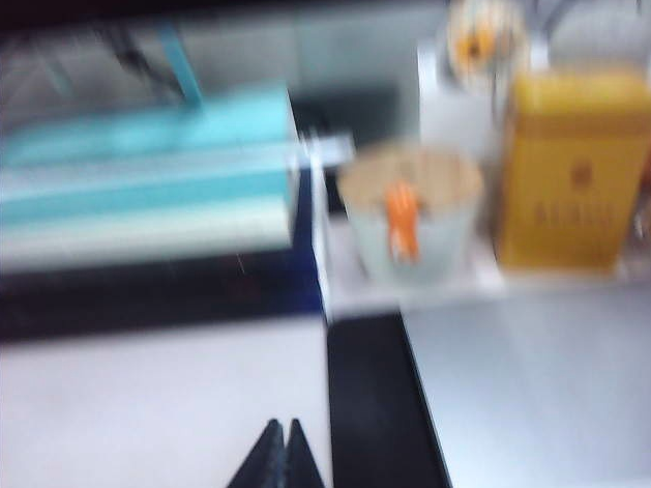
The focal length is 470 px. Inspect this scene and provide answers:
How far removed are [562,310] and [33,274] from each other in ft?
1.202

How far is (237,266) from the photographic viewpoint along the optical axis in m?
0.329

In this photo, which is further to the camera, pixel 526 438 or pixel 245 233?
pixel 245 233

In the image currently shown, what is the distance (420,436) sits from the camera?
26.1 cm

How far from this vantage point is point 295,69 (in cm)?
51.1

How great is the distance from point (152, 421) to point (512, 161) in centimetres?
29.1

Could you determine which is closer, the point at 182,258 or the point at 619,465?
the point at 619,465

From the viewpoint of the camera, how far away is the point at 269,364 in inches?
12.54

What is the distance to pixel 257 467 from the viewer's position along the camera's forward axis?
0.263 feet

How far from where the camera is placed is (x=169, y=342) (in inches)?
13.61

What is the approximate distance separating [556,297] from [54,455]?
0.324 meters

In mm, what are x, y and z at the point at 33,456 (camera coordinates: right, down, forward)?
(-172, 125, 279)

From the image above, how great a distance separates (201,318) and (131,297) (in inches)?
2.03

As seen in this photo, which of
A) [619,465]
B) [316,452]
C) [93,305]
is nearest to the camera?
[619,465]

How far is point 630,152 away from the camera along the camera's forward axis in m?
0.293

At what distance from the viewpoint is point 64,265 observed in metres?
0.349

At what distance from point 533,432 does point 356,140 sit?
39.3cm

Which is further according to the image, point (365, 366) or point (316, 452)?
point (365, 366)

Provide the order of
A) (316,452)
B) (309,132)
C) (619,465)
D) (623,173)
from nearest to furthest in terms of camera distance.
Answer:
(619,465) < (316,452) < (623,173) < (309,132)

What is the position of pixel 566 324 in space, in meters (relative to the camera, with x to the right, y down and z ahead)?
(0.148, 0.049, 0.287)

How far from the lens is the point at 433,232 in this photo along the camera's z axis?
30.5 cm

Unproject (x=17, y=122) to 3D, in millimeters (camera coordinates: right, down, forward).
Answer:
(-328, -129, 508)

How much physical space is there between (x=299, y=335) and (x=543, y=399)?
162mm
